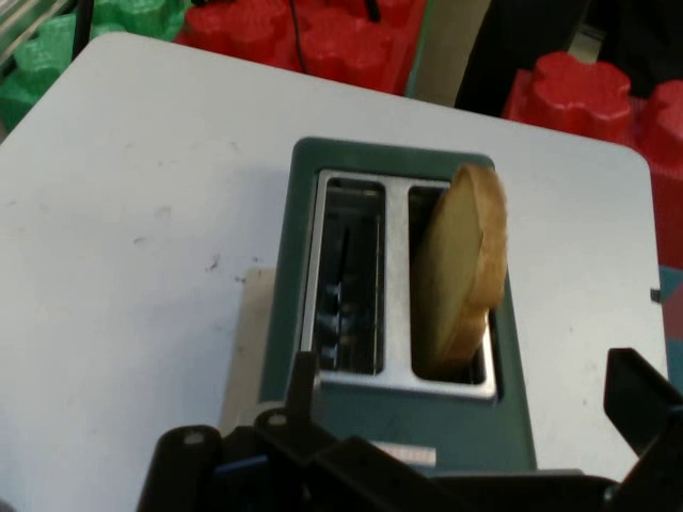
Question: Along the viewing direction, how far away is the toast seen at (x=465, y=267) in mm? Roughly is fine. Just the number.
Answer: 307

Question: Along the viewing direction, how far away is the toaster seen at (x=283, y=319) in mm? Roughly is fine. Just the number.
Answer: 319

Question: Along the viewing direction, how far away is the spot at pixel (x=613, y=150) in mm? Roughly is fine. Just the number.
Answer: 673

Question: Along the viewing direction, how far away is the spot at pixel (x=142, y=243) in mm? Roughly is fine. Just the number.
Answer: 537

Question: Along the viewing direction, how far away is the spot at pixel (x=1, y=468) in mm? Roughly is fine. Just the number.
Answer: 411

